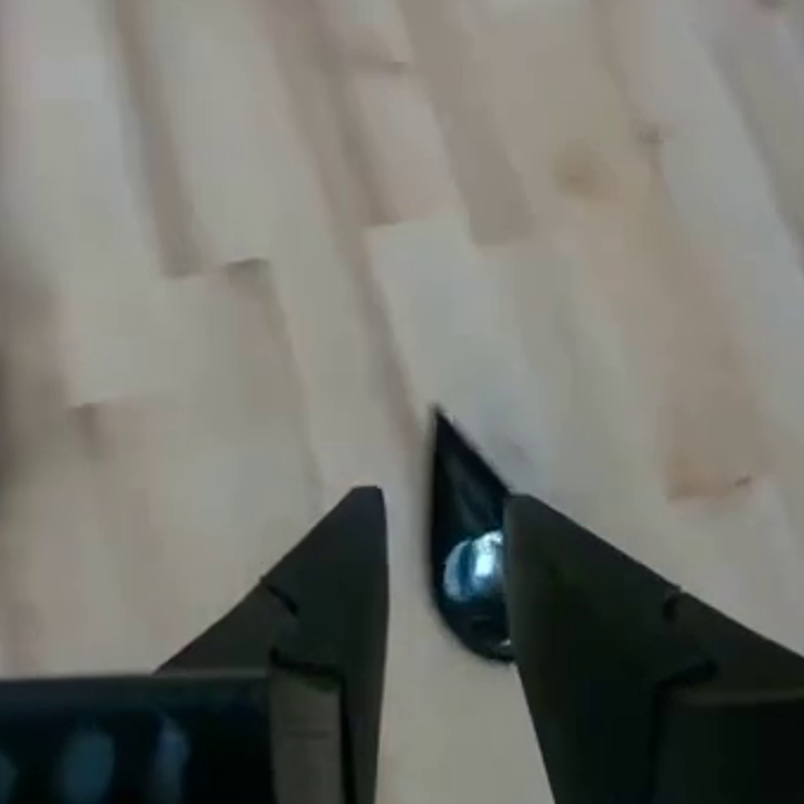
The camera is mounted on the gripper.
The forward distance from the fingertips along the tool axis to the leaf plate @ (466, 568) is 152 mm.
In the wrist view, the vertical jog that puts the tool tip in line with the leaf plate @ (466, 568) is 105 mm down.
The sideways correction needed to align the end effector with the leaf plate @ (466, 568) is 20 mm right.
